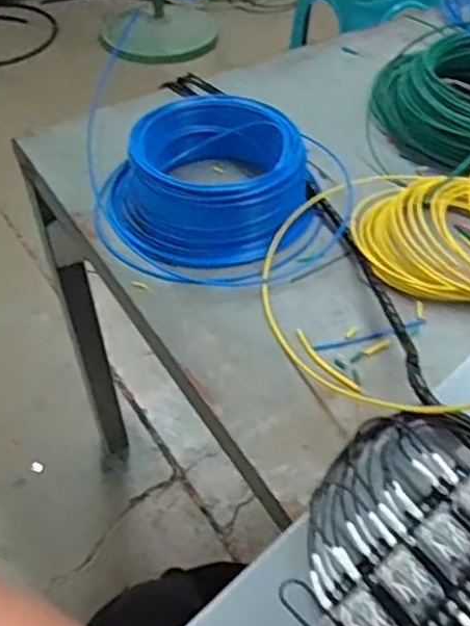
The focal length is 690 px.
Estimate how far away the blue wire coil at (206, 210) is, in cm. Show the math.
Endpoints: (107, 185), (306, 184)
Real size ≈ 19.7 cm
Size in the image = sqrt((306 - 107)^2 + (185 - 184)^2) = 199 px
Distance = focal length * real size / size in the image = 690 * 19.7 / 199 = 68.3 cm
